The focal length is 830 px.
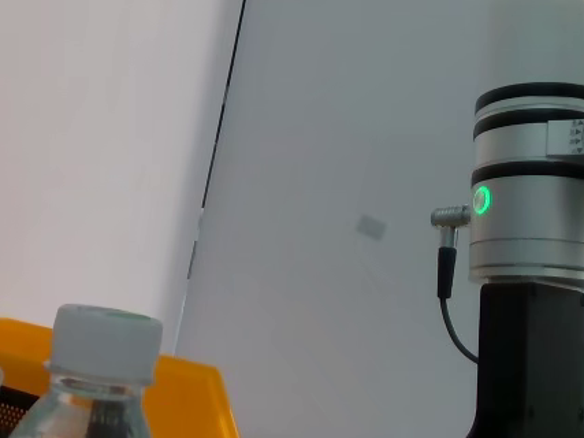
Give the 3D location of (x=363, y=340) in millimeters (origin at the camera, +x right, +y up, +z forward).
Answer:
(77, -132, 901)

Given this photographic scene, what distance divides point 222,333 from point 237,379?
5.6 centimetres

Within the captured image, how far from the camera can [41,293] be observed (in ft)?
2.391

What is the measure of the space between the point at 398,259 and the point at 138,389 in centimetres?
67.1

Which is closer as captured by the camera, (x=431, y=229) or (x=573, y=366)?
(x=573, y=366)

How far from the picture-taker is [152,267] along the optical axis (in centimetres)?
89.5

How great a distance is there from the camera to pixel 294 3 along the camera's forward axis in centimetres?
97.5

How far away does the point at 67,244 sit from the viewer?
753 mm

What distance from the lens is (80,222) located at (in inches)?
30.06

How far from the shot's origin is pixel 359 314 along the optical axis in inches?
35.66

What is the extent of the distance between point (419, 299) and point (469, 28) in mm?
298

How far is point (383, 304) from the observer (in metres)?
0.899

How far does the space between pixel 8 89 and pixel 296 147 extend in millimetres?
374

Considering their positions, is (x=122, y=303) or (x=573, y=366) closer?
(x=573, y=366)

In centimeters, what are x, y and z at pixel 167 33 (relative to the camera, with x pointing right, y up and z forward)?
(-12.6, 18.9, 85.3)

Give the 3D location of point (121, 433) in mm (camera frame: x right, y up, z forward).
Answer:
(-49, -61, 239)

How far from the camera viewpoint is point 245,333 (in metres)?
0.944

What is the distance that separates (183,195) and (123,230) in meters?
0.117

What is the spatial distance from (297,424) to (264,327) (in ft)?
0.370

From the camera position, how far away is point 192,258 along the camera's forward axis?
97.3 centimetres
